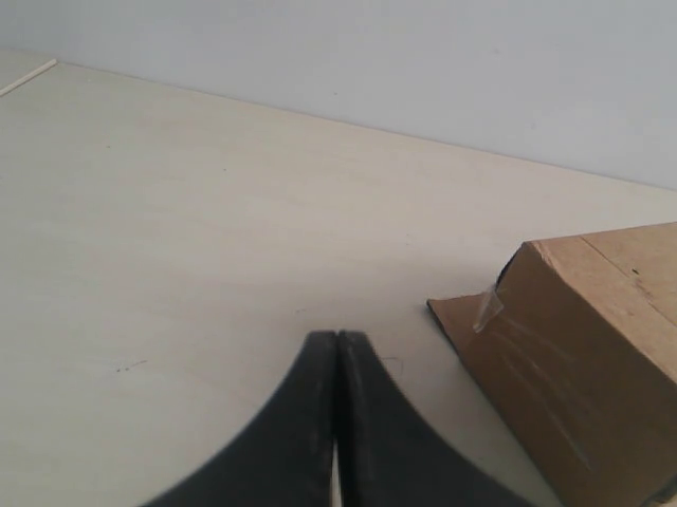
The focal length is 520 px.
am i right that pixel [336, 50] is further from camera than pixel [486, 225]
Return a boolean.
True
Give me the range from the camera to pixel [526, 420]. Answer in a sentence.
Its depth is about 31.5 cm.
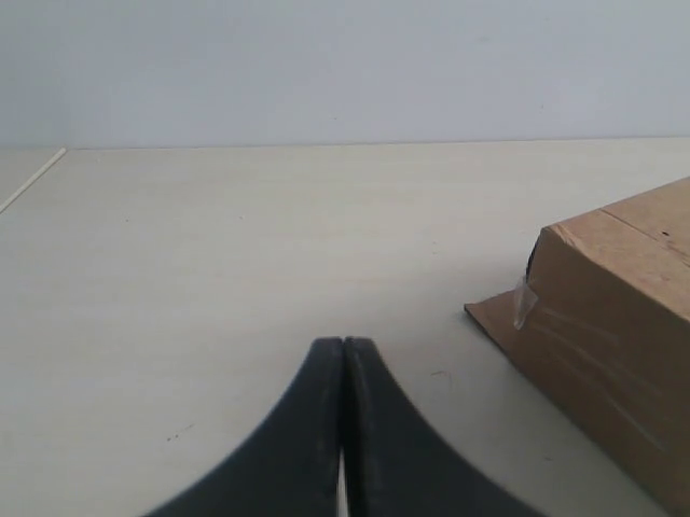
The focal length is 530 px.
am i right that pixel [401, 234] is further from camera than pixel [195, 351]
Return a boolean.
True
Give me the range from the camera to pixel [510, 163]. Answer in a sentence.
Its depth is about 63.2 cm.
